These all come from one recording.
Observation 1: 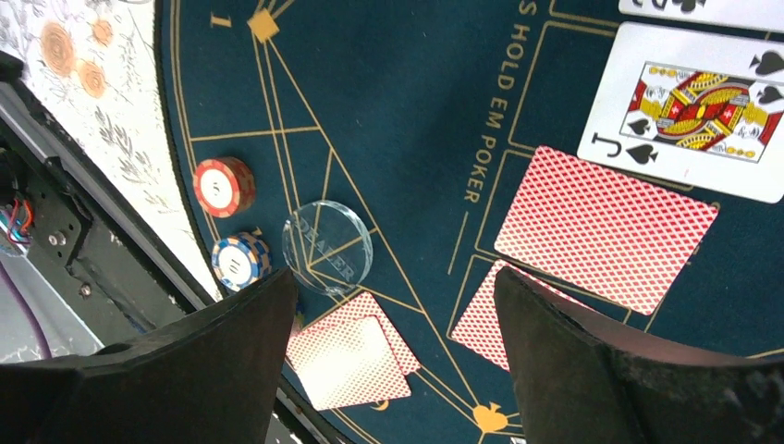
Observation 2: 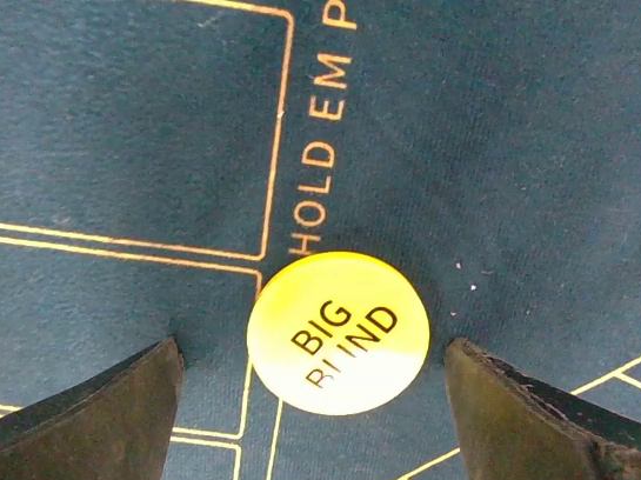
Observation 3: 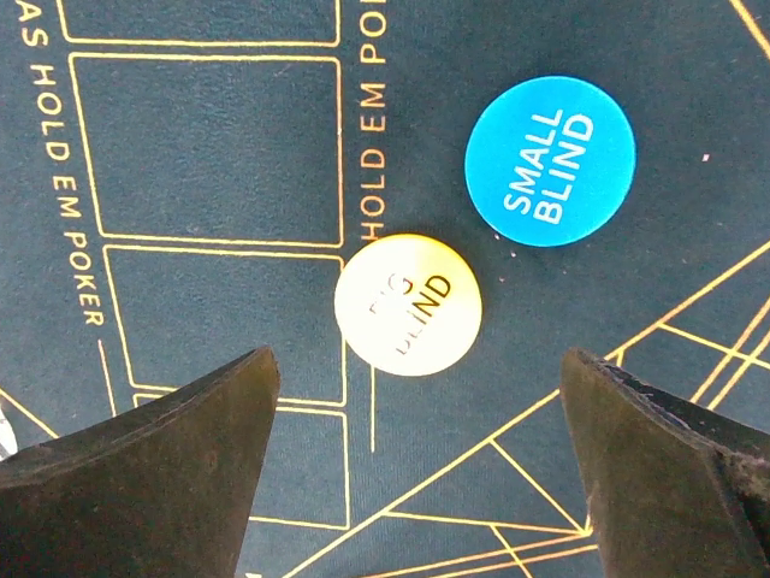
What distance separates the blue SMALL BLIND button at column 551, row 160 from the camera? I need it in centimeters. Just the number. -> 15.6
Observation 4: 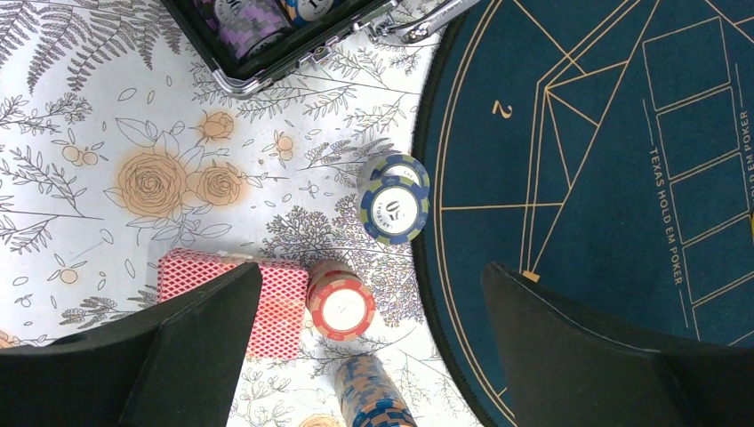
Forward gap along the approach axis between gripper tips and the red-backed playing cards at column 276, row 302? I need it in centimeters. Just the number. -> 3.7
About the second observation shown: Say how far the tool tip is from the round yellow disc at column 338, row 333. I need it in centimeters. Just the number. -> 1.3
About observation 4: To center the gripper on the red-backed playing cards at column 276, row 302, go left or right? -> left
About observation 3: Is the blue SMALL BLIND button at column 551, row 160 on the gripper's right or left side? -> right
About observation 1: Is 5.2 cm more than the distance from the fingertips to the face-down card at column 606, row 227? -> No
